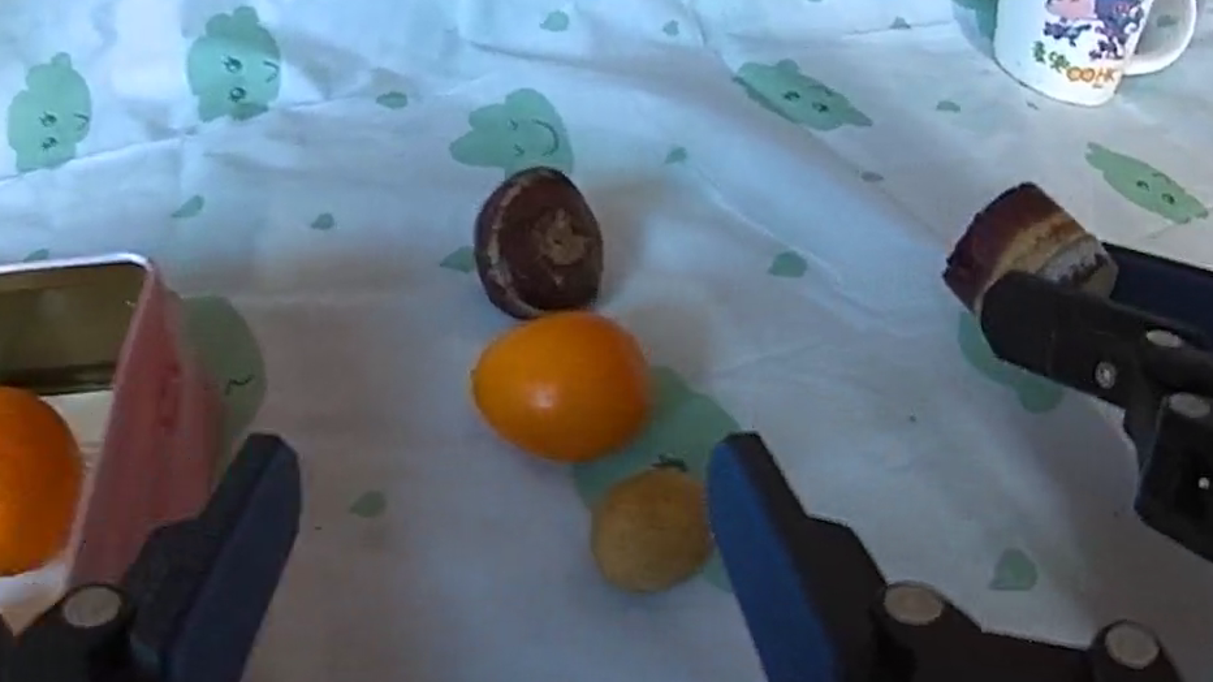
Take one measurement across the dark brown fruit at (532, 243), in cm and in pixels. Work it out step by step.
Real size: about 3.6 cm
Edge pixels: (474, 254), (600, 231)
Size in the image = sqrt((600 - 474)^2 + (254 - 231)^2) = 128 px
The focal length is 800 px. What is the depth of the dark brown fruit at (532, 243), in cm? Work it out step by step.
Distance = focal length * real size / size in the image = 800 * 3.6 / 128 = 22.5 cm
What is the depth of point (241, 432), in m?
0.191
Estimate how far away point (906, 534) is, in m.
0.157
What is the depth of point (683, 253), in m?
0.242
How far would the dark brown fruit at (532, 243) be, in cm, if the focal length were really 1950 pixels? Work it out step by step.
Distance = focal length * real size / size in the image = 1950 * 3.6 / 128 = 54.8 cm
